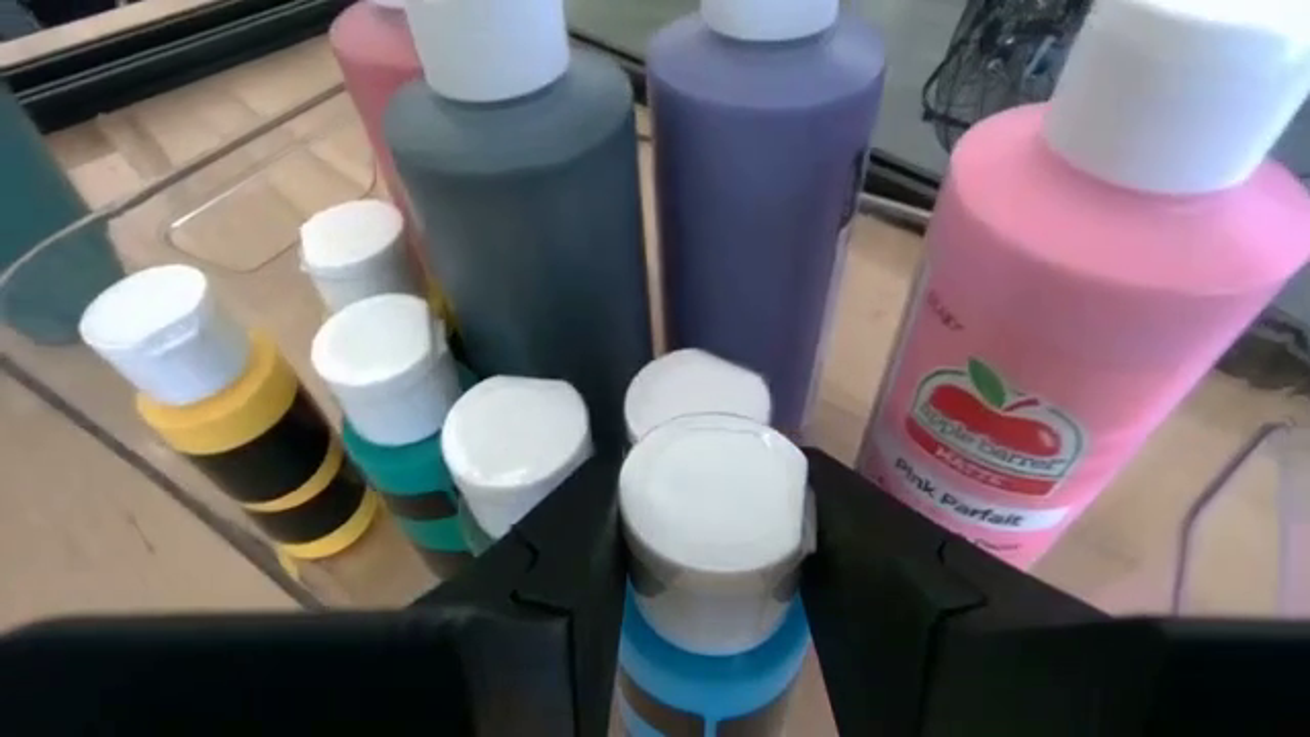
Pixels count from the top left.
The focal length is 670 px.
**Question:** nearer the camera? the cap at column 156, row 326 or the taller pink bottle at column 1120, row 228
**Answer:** The closer one is the taller pink bottle.

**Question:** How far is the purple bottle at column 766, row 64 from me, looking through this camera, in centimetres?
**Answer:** Estimated at 12.7 cm.

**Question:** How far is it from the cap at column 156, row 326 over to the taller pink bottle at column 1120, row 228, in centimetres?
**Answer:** I'd say 18.1 cm.

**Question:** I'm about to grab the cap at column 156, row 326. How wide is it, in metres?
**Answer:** Probably around 0.025 m.

